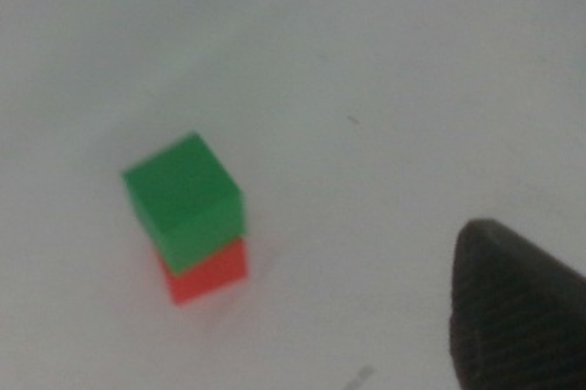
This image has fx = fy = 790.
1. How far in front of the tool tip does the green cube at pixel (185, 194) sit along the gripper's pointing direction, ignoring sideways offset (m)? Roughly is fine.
About 0.29m, forward only.
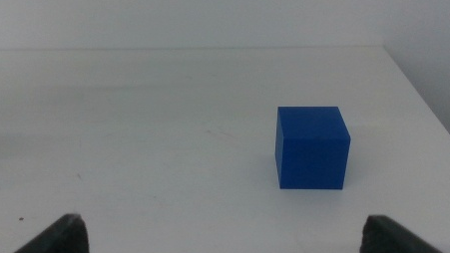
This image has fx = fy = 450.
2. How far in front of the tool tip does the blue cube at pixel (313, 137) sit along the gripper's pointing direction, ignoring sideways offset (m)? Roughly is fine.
About 0.22m, forward only.
